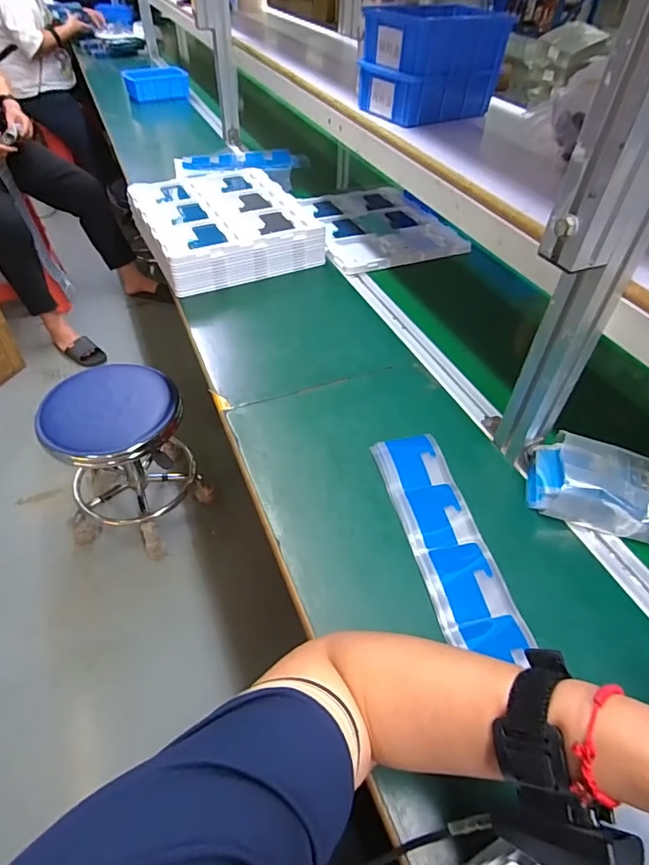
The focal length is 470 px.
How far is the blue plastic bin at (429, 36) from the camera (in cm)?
68.0
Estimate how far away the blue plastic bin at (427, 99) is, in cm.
72.5
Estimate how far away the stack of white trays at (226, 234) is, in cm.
89.9
